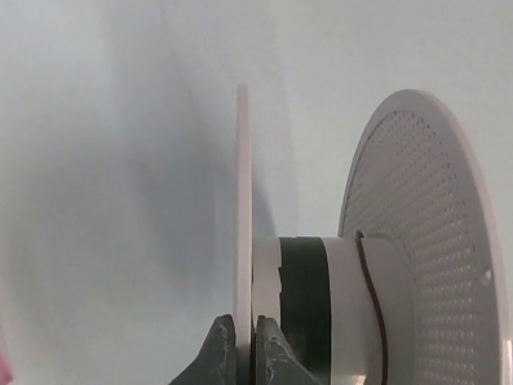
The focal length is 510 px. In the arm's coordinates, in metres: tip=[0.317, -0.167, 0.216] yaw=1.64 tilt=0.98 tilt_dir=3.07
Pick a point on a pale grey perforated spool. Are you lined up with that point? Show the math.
Pale grey perforated spool: pixel (415, 191)
Going straight down, the gripper lands at: (190, 312)
Gap right in the image ≈ 0.067 m
Gap up in the image ≈ 0.046 m
Image right, in the arm's axes = (cos(yaw), sin(yaw)) = (cos(1.64), sin(1.64)) = (-0.069, 0.998)
Image up, in the arm's axes = (-sin(yaw), cos(yaw)) = (-0.998, -0.069)
Move = gap right × image right + gap up × image up = 0.067 × (-0.069, 0.998) + 0.046 × (-0.998, -0.069) = (-0.051, 0.064) m
Target = tip + move = (0.317, -0.167) + (-0.051, 0.064) = (0.266, -0.103) m
Length of the move = √((-0.051)² + 0.064²) = 0.082 m
Lined up (within 0.02 m)? 0.082 ≥ 0.02, so no
